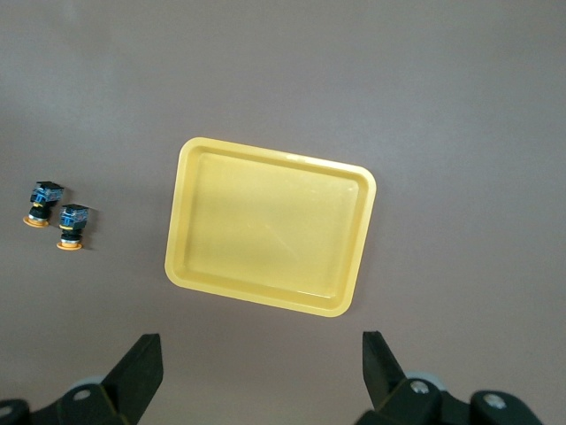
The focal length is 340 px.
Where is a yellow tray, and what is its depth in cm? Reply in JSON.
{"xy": [268, 229], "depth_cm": 60.8}
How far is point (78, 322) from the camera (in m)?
0.66
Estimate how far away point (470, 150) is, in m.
0.56
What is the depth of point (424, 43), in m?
0.55
